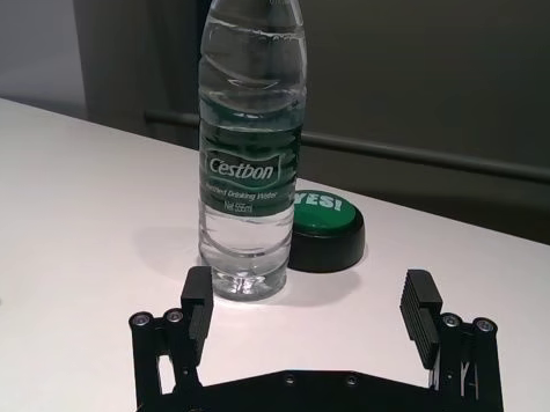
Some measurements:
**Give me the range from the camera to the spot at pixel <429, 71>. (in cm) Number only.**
77.7

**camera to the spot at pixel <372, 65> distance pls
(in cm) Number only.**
80.2

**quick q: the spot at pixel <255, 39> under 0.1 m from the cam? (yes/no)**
No.

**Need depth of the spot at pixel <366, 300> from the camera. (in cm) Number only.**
32.6

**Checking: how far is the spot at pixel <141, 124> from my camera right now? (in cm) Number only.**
77.5

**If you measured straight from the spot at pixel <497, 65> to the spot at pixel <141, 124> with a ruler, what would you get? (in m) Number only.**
0.592

